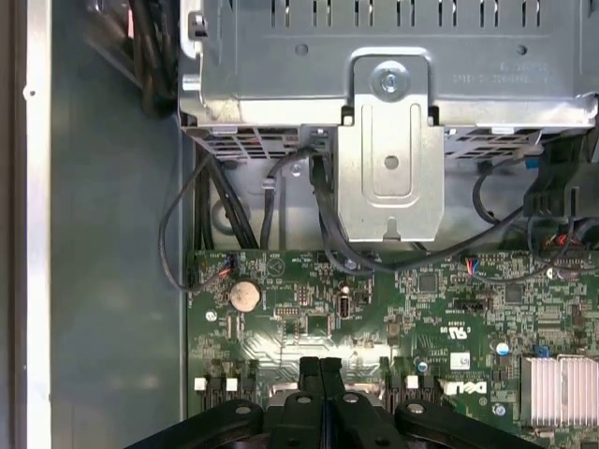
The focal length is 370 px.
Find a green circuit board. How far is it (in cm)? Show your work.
Position in the image: (429, 320)
Opposite edges: (189, 324), (533, 356)
Apparent size = √((533 - 189)² + (356 - 324)²) = 345 px
Actual size ≈ 23.5 cm
Depth = focal length · actual size / apparent size = 370 · 23.5 / 345 = 25.2 cm
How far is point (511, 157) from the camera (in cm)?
24.4
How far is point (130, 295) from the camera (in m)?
0.176
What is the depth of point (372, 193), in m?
0.168
